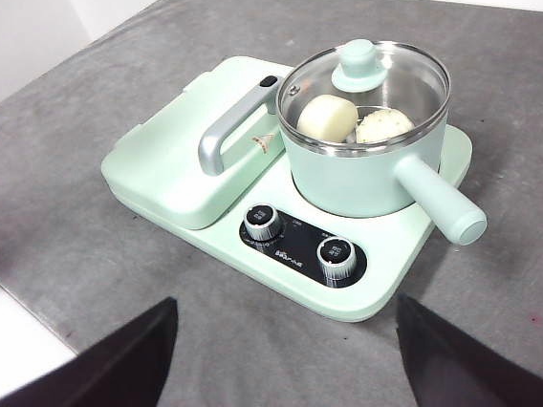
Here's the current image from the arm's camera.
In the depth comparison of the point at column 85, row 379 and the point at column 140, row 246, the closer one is the point at column 85, row 379.
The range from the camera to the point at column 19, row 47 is 135.2 centimetres.
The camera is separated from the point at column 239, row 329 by 41.8 centimetres.
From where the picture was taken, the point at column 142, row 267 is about 49.4 centimetres away.
